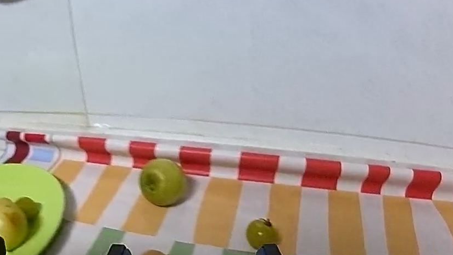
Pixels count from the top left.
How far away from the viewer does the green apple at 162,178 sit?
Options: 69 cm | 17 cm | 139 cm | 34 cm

34 cm

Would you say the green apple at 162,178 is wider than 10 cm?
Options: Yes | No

No

